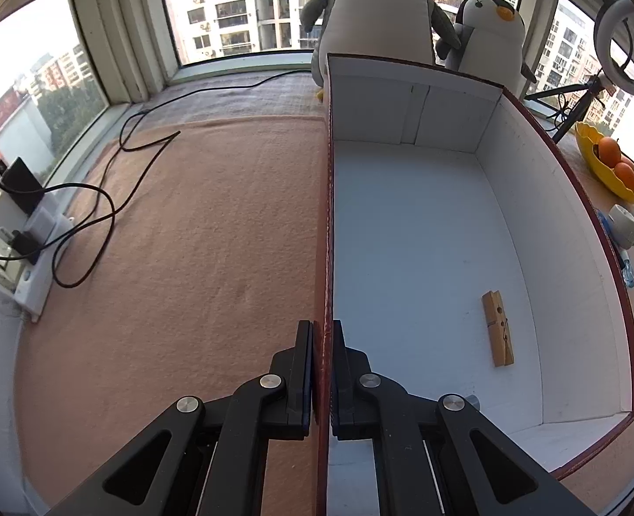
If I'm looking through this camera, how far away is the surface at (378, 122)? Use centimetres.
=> 25.4
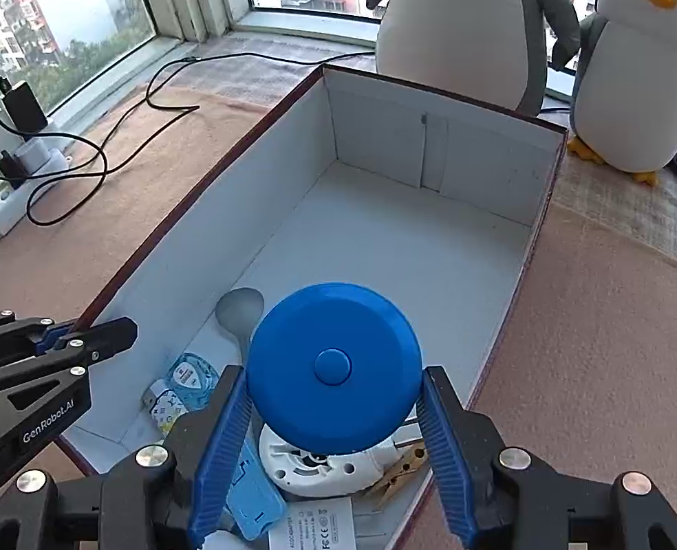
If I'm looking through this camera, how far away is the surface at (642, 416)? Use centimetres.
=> 22.6
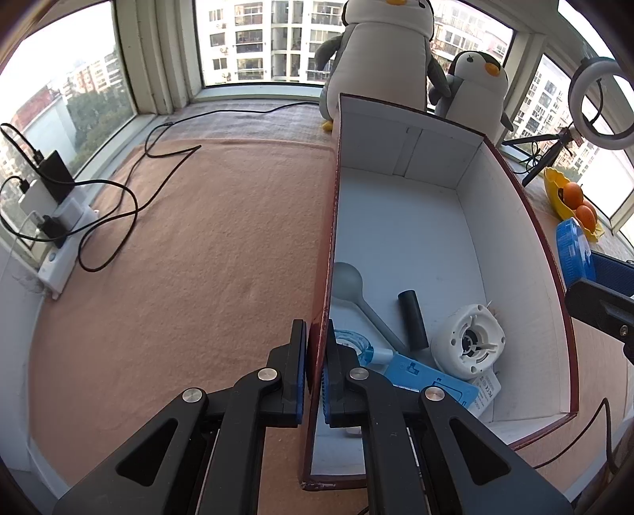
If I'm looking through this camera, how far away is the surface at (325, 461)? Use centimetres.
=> 13.6
